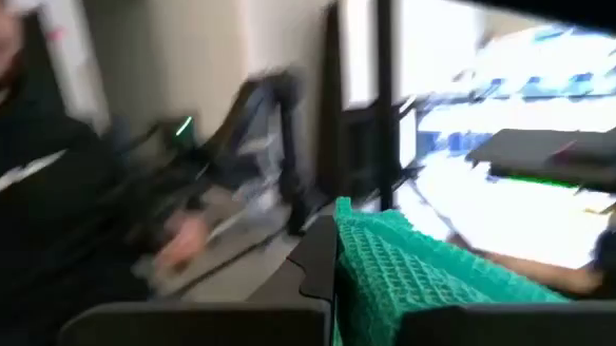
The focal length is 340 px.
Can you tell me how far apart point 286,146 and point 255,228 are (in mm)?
1920

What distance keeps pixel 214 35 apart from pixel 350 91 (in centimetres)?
123.1

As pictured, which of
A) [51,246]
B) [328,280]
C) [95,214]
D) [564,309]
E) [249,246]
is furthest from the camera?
[249,246]

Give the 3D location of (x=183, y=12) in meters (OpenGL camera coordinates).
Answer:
(-1.096, 1.410, -2.941)

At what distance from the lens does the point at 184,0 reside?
2897 millimetres

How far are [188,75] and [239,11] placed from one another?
853 mm

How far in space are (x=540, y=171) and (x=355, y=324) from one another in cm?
92.8

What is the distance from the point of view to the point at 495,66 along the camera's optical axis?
2945mm

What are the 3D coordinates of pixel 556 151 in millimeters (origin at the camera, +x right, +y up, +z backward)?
(670, 59, -915)

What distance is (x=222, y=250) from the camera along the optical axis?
2455 mm

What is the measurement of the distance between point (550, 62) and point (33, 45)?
4.112 m

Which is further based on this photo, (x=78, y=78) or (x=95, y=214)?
(x=78, y=78)

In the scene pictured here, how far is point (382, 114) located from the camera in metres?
0.623

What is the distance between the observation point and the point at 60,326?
52.3 cm

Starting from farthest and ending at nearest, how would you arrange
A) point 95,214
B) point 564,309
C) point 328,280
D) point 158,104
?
point 158,104 → point 95,214 → point 328,280 → point 564,309

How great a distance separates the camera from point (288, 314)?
3.4cm

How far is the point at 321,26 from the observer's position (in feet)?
9.992

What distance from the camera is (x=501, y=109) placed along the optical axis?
3012mm

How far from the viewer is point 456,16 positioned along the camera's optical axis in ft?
9.201

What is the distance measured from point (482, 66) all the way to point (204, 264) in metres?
2.822

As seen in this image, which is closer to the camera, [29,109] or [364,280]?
[364,280]

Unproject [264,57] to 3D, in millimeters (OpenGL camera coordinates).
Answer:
(-365, 963, -2819)

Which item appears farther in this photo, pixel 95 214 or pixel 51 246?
pixel 95 214
